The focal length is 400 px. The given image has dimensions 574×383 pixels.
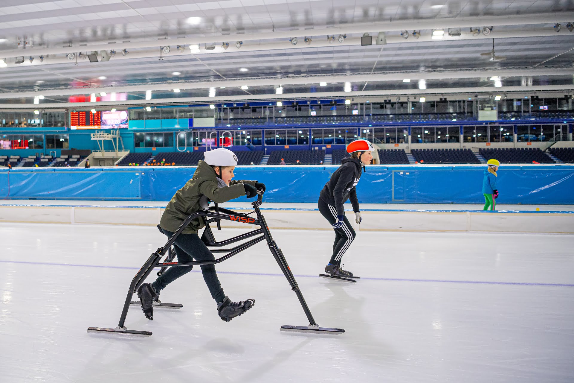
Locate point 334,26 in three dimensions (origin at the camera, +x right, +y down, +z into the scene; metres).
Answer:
(1.62, -5.59, 13.51)

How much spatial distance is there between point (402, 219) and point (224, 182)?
6210 millimetres

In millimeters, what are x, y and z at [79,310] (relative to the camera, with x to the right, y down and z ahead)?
(-1896, 1083, 3643)

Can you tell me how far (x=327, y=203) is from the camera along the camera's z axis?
482 centimetres

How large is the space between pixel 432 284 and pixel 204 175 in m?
2.98

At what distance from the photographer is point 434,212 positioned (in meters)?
8.38

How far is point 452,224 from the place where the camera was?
836 cm

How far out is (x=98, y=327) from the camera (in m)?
3.15

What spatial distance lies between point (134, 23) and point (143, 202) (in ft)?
20.2

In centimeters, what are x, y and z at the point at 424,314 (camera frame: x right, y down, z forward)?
(121, 108, 349)

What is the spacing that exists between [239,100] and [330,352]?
3076 centimetres

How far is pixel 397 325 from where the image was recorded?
128 inches

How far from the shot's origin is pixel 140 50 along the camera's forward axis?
17.5 metres

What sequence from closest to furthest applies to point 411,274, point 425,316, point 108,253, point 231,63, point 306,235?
point 425,316, point 411,274, point 108,253, point 306,235, point 231,63

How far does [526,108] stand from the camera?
33.3m

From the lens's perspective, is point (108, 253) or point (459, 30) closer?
point (108, 253)

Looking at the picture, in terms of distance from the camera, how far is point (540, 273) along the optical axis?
4918mm

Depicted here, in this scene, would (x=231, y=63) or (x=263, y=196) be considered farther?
(x=231, y=63)

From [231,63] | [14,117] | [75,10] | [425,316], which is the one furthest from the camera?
[14,117]

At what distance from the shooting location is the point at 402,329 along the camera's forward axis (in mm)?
3164

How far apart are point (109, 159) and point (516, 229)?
38.7 metres

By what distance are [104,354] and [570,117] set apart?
38707 mm

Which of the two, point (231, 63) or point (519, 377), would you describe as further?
point (231, 63)
